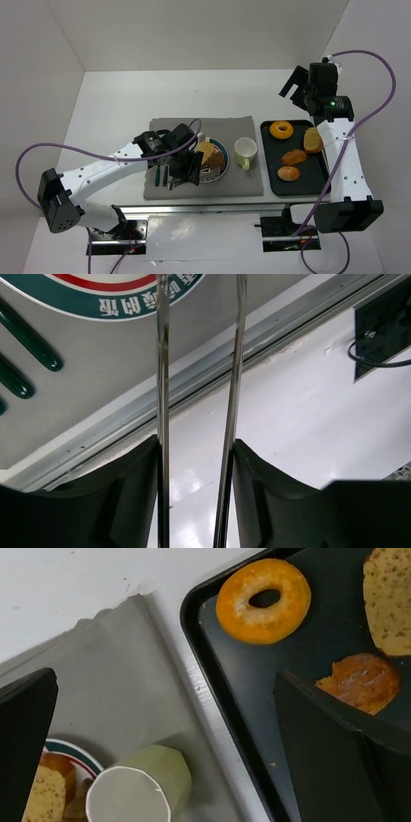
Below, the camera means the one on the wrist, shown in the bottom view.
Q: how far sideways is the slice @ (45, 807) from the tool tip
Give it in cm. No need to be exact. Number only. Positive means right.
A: -16
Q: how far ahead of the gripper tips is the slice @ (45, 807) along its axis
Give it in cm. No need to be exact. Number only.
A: 5
